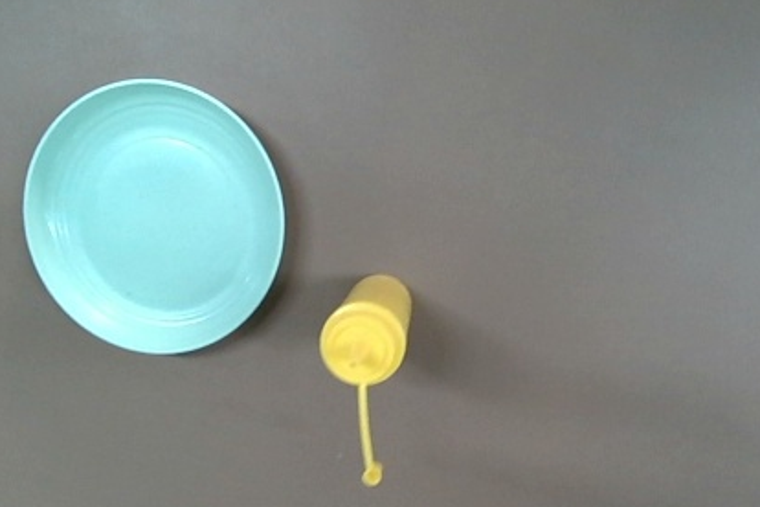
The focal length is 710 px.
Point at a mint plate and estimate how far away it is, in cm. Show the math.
Location: (153, 215)
Edge pixels: (154, 79), (154, 353)
Size in the image = 353 − 79 = 274 px
Physical size ≈ 19.9 cm
Distance = focal length × physical size / size in the image = 710 × 19.9 / 274 = 51.6 cm
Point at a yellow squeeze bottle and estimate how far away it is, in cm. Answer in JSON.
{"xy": [366, 331], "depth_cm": 39.0}
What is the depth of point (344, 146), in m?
0.51
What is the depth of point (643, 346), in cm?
51.4
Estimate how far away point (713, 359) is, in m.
0.51
